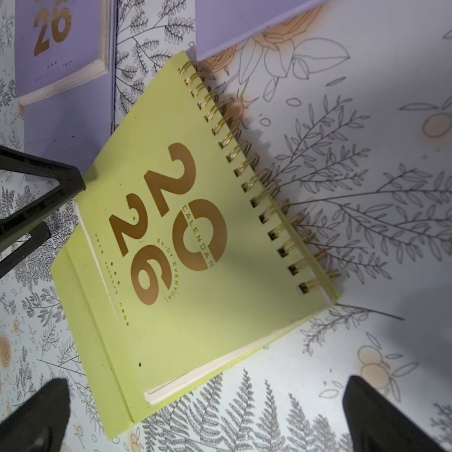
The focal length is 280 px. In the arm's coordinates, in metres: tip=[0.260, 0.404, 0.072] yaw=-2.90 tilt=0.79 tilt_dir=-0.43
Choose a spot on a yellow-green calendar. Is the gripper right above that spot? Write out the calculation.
Yellow-green calendar: at (188, 273)
Going straight down, the gripper lands at: (268, 346)
Error right in the image ≈ -0.045 m
Error up in the image ≈ 0.029 m
Image right, in the arm's axes = (cos(yaw), sin(yaw)) = (cos(-2.90), sin(-2.90)) = (-0.971, -0.239)
Image up, in the arm's axes = (-sin(yaw), cos(yaw)) = (0.239, -0.971)
Move = error right · image right + error up · image up = -0.045 · (-0.971, -0.239) + 0.029 · (0.239, -0.971) = (0.051, -0.017) m
Goal = tip + move = (0.260, 0.404) + (0.051, -0.017) = (0.311, 0.387) m
Length of the move = √(0.051² + (-0.017)²) = 0.054 m
Lined up (within 0.02 m)? 0.054 ≥ 0.02, so no
